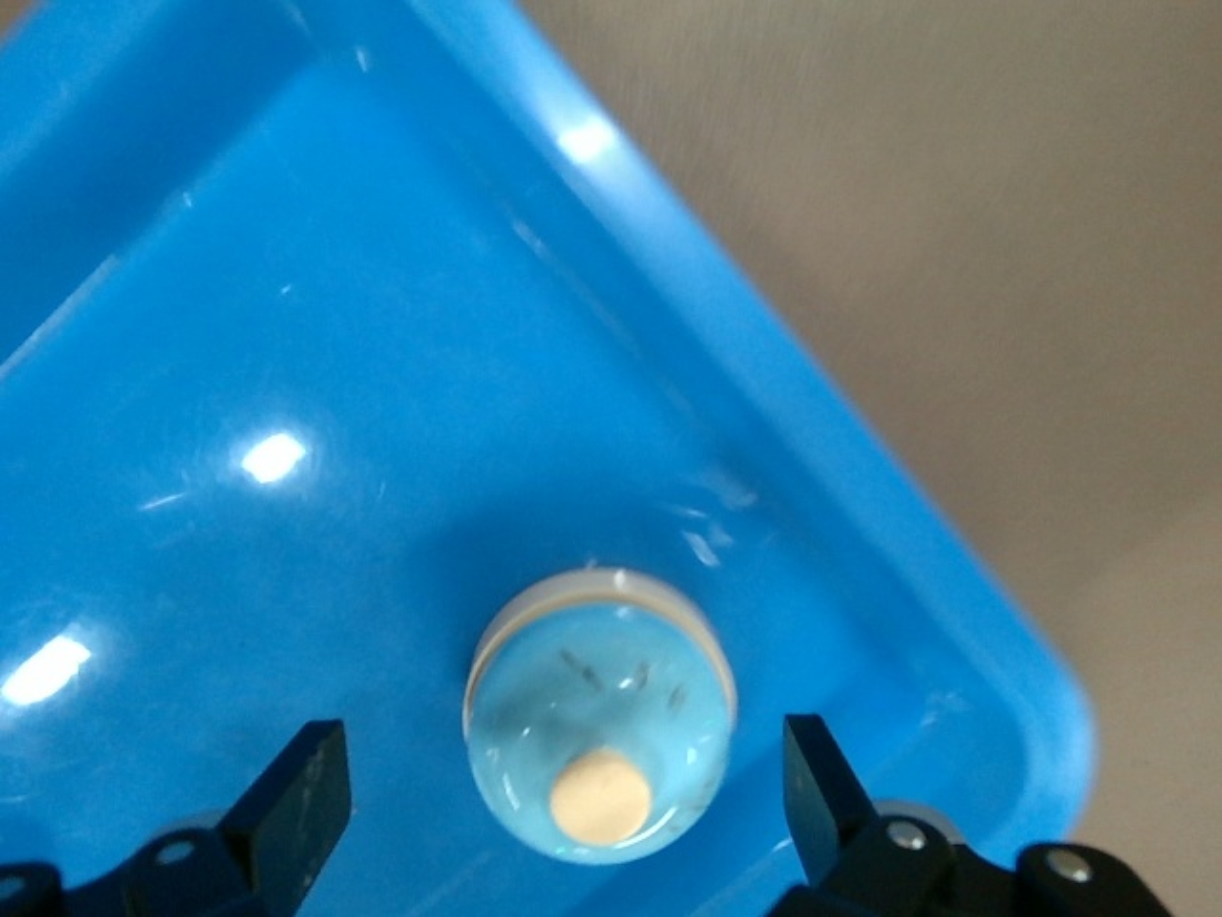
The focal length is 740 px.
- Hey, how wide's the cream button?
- 20 mm
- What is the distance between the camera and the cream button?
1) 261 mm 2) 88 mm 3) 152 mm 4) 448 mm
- 3
